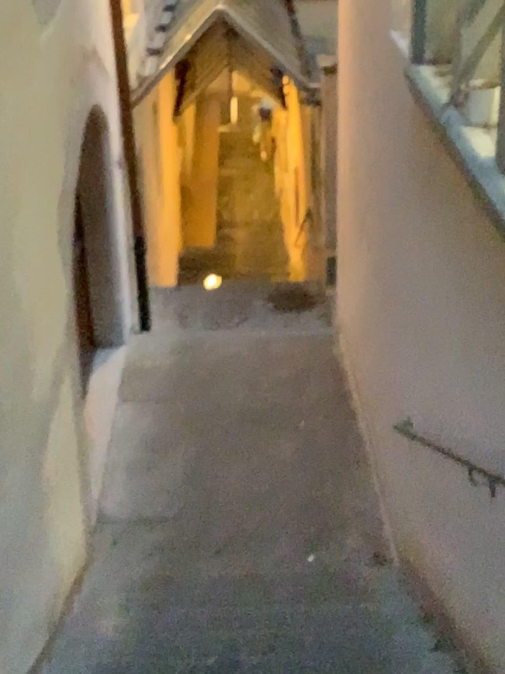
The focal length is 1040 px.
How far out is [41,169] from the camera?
172 inches

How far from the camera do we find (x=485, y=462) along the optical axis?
3.51 m

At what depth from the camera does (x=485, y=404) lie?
3.44 meters

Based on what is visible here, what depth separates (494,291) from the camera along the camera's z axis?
10.8ft

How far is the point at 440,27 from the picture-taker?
4011mm

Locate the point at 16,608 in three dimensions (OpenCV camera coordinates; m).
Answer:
(-0.82, 0.94, 3.68)

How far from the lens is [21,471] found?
3.81m

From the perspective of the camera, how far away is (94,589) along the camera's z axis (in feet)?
16.7

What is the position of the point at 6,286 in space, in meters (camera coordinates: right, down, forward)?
(-0.86, -0.18, 3.60)

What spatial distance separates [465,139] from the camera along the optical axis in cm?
364

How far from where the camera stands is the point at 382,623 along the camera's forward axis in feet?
14.7

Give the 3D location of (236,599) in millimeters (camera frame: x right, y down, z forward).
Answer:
(-77, 1199, 4909)
